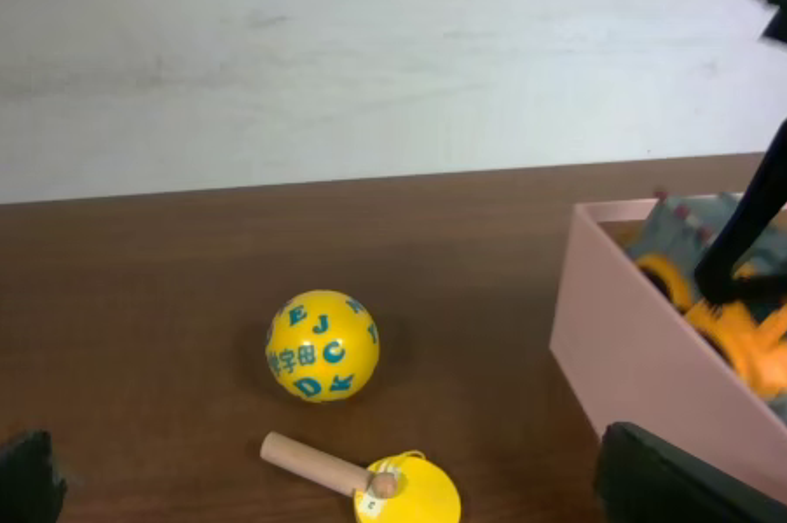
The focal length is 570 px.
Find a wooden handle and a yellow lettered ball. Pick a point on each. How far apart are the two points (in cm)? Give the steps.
Wooden handle: pixel (344, 478), depth: about 27.5 cm
Yellow lettered ball: pixel (321, 340), depth: about 32.0 cm
Difference across the image: about 6.2 cm
Depth difference = 32.0 - 27.5 = 4.5 cm
Distance = sqrt(difference across the image^2 + depth difference^2) = sqrt(6.2^2 + 4.5^2) = 7.7 cm
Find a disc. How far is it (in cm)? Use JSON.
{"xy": [407, 522], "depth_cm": 25.6}
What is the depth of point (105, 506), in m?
0.283
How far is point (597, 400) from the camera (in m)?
0.303
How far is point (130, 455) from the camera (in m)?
0.310
